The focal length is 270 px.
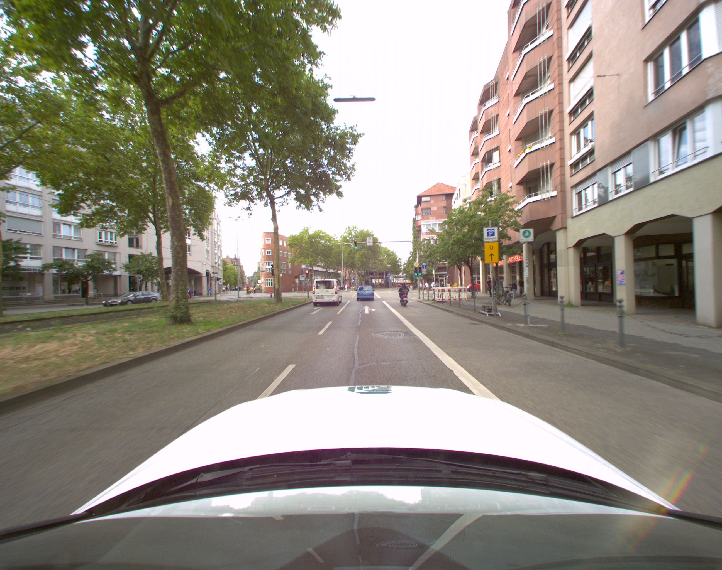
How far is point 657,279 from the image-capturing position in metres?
12.0

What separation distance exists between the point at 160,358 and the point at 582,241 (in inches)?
690

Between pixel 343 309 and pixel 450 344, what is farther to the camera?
pixel 343 309

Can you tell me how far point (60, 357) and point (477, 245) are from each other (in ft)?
62.0

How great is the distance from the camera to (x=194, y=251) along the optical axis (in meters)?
49.3

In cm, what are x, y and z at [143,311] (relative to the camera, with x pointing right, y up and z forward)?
(-1401, -172, 1699)

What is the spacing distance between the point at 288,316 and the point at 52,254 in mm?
35455

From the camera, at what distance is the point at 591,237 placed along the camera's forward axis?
12.9 m

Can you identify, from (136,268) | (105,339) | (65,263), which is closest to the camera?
(105,339)

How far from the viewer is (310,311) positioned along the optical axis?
15.8 meters

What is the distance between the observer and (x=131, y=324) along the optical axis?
9.24m

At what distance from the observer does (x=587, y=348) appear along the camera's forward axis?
5.77 m

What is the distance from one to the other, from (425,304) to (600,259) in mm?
10658

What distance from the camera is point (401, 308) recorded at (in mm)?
16887

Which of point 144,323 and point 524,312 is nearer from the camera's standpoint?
point 144,323

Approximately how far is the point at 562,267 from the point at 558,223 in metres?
2.41

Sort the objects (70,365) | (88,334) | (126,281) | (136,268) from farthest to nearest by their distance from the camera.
(126,281)
(136,268)
(88,334)
(70,365)

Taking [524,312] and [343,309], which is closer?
[524,312]

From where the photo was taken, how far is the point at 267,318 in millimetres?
12428

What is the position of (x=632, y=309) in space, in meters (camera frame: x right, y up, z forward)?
(11.58, -1.11, 11.74)

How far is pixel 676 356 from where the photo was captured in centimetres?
490

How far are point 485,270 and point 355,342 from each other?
3093cm

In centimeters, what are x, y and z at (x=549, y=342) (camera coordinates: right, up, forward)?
(456, -144, 671)
